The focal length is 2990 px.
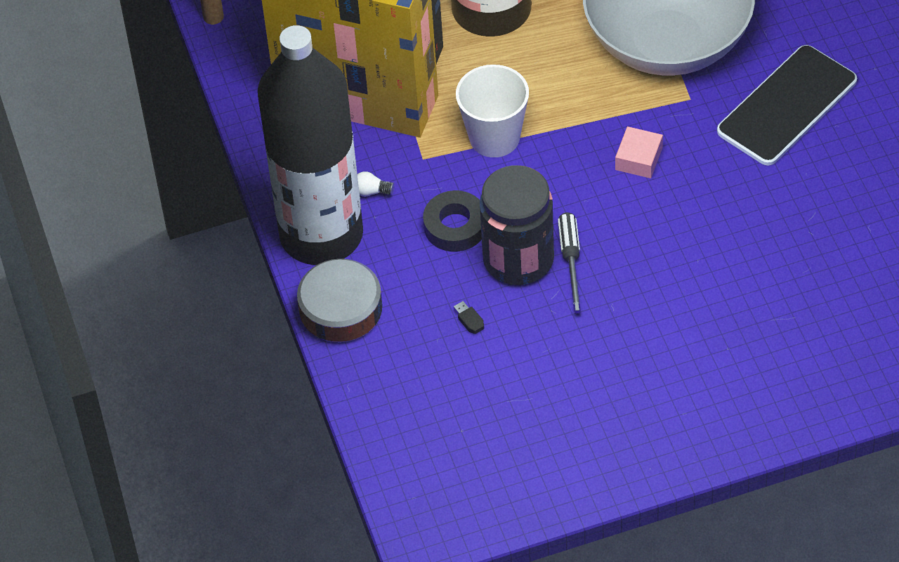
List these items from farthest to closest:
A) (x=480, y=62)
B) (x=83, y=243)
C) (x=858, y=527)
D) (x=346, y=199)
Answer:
(x=83, y=243) → (x=858, y=527) → (x=480, y=62) → (x=346, y=199)

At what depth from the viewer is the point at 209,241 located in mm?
4252

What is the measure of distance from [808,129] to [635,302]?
0.287 m

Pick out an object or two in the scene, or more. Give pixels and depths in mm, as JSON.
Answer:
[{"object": "screwdriver", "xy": [570, 251], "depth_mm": 3058}, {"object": "phone", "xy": [786, 105], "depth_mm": 3169}]

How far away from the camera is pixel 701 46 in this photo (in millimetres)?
3227

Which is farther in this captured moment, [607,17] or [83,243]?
[83,243]

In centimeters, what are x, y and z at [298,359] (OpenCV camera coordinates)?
(-20.8, 10.8, 412.7)

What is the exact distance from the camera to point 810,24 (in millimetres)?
3243

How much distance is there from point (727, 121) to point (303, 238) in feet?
1.553

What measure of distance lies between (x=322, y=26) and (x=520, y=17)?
0.272 m

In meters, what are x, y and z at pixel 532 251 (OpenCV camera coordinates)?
(0.084, -0.030, 3.009)

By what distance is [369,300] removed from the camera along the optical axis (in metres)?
3.013

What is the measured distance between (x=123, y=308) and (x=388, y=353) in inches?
48.78

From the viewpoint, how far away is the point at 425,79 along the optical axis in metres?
3.138

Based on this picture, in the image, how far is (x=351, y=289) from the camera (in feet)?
9.914

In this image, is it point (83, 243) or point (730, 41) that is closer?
point (730, 41)

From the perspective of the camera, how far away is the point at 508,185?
2988 millimetres

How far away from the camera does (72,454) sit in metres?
3.180
